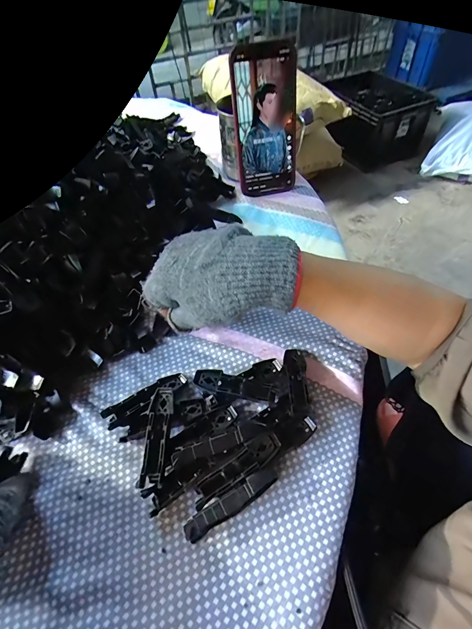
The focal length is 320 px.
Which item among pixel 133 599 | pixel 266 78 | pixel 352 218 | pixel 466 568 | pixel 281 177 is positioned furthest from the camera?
pixel 352 218

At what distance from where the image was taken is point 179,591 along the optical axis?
0.191 metres

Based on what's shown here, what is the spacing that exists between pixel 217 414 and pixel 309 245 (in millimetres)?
233

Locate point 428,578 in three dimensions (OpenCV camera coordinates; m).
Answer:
(0.140, 0.192, 0.229)

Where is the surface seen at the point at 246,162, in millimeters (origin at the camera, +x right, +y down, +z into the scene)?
(14, -199, 413)

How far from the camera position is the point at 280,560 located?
0.645ft

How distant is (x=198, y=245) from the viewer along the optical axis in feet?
0.793

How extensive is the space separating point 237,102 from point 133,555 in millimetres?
447

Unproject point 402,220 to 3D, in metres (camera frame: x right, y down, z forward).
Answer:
(0.900, -0.510, 1.704)

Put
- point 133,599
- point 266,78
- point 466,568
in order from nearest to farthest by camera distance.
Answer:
1. point 133,599
2. point 466,568
3. point 266,78

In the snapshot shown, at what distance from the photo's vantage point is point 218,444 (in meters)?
0.220

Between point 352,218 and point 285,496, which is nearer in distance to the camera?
point 285,496

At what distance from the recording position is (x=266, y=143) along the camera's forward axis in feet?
1.325

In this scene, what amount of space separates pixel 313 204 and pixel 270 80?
15.1 centimetres

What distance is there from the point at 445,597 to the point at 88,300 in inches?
13.92

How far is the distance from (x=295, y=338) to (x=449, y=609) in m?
0.207

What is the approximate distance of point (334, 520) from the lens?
0.682 ft

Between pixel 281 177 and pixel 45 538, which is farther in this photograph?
pixel 281 177

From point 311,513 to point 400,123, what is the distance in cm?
233.4

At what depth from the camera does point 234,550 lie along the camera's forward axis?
0.201m

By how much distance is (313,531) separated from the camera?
0.204 metres

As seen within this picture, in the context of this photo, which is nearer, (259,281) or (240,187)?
(259,281)

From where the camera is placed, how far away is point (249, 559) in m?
0.198
